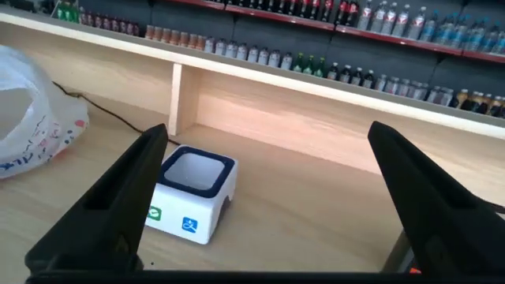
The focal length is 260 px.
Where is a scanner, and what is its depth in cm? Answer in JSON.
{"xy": [193, 193], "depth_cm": 30.8}
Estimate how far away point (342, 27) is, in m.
1.773
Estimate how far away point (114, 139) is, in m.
0.507
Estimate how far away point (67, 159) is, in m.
0.419
